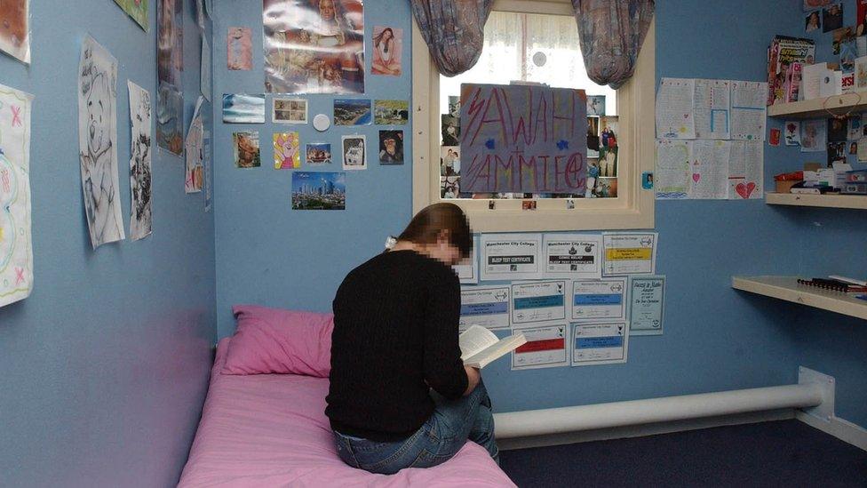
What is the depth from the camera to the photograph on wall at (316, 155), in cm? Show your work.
Opposite edges: (305, 154), (331, 154)
Actual span across the line of sight: about 11.2 cm
Span in the image = 331 - 305 = 26 px
Focal length: about 660 px
Depth = focal length * actual span / span in the image = 660 * 11.2 / 26 = 284.3 cm
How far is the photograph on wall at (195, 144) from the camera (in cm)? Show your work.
Opposite edges: (198, 97), (197, 192)
Actual span across the line of sight: about 31.3 cm
Span in the image = sqrt((198 - 197)^2 + (192 - 97)^2) = 95 px
Depth = focal length * actual span / span in the image = 660 * 31.3 / 95 = 217.5 cm
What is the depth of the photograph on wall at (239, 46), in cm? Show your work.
Opposite edges: (239, 27), (239, 70)
Actual span across the line of sight: about 17.6 cm
Span in the image = 70 - 27 = 43 px
Depth = focal length * actual span / span in the image = 660 * 17.6 / 43 = 270.1 cm
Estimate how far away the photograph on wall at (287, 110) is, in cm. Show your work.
Opposite edges: (271, 110), (307, 110)
Actual span across the line of sight: about 15.1 cm
Span in the image = 307 - 271 = 36 px
Depth = focal length * actual span / span in the image = 660 * 15.1 / 36 = 276.8 cm
